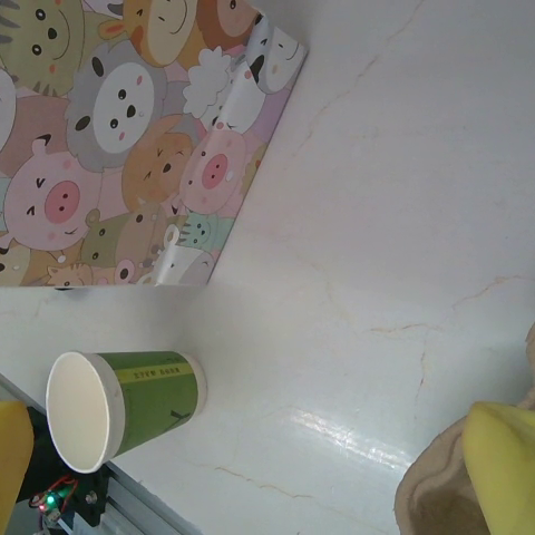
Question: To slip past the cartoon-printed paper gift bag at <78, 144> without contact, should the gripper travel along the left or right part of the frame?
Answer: right

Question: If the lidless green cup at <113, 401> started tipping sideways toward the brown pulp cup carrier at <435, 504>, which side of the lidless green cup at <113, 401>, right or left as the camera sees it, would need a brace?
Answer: right

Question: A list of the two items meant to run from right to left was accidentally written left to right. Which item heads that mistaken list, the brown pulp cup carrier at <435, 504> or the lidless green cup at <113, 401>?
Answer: the lidless green cup

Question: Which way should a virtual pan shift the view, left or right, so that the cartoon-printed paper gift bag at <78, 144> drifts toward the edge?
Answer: right

